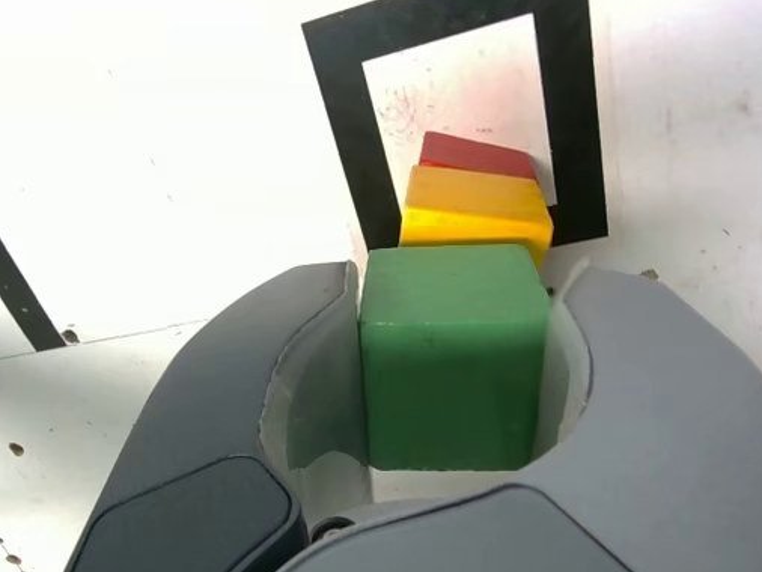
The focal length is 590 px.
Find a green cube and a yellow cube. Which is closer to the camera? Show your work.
Green cube: at (482, 401), depth ≈ 11.7 cm
Yellow cube: at (455, 208), depth ≈ 15.8 cm
Depths: 11.7 < 15.8
Answer: green cube
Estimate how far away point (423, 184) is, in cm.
17.4
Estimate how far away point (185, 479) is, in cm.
7.3
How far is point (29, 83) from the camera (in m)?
0.24
